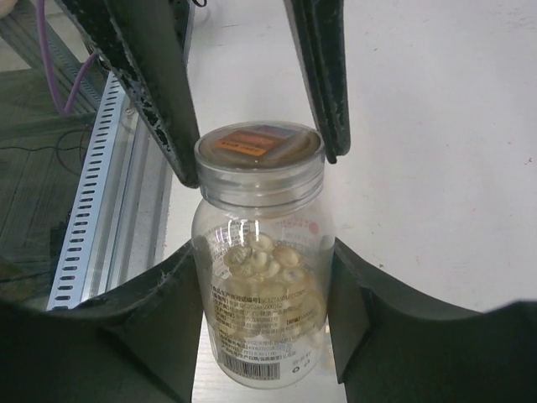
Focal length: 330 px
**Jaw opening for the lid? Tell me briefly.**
1.4 inches

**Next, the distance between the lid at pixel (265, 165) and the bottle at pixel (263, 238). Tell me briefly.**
0.9 inches or so.

